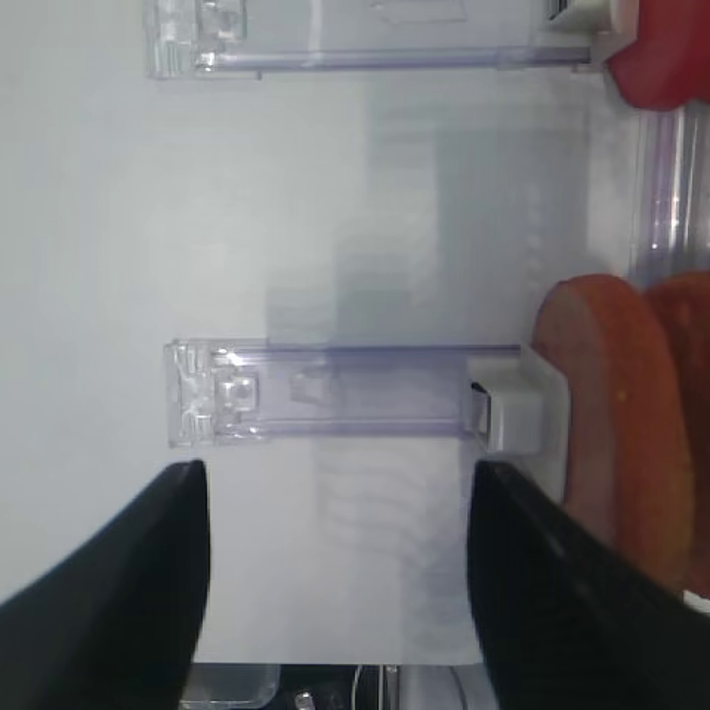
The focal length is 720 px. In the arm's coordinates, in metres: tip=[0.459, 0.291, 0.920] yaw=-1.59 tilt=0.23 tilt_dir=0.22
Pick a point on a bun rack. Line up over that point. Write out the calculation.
Bun rack: pixel (332, 391)
Going straight down, the gripper lands at: (353, 340)
Gap right in the picture ≈ -0.008 m
Gap up in the picture ≈ -0.018 m
Picture right, in the arm's axes = (cos(yaw), sin(yaw)) = (cos(-1.59), sin(-1.59)) = (-0.019, -1.000)
Picture up, in the arm's axes = (-sin(yaw), cos(yaw)) = (1.000, -0.019)
Move = gap right * picture right + gap up * picture up = -0.008 * (-0.019, -1.000) + (-0.018) * (1.000, -0.019) = (-0.018, 0.008) m
Target = tip + move = (0.459, 0.291) + (-0.018, 0.008) = (0.441, 0.299) m
Distance to move = sqrt((-0.018)^2 + 0.008^2) = 0.01970 m
Lined up to begin with (within 0.02 m)? 0.01970 < 0.02, so yes
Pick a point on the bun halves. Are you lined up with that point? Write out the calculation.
Bun halves: pixel (663, 443)
Going straight down, the gripper lands at: (353, 340)
Gap right in the picture ≈ 0.071 m
Gap up in the picture ≈ -0.006 m
Picture right, in the arm's axes = (cos(yaw), sin(yaw)) = (cos(-1.59), sin(-1.59)) = (-0.019, -1.000)
Picture up, in the arm's axes = (-sin(yaw), cos(yaw)) = (1.000, -0.019)
Move = gap right * picture right + gap up * picture up = 0.071 * (-0.019, -1.000) + (-0.006) * (1.000, -0.019) = (-0.007, -0.071) m
Target = tip + move = (0.459, 0.291) + (-0.007, -0.071) = (0.452, 0.220) m
Distance to move = sqrt((-0.007)^2 + (-0.071)^2) = 0.071 m
Lined up (within 0.02 m)? 0.071 >= 0.02, so no
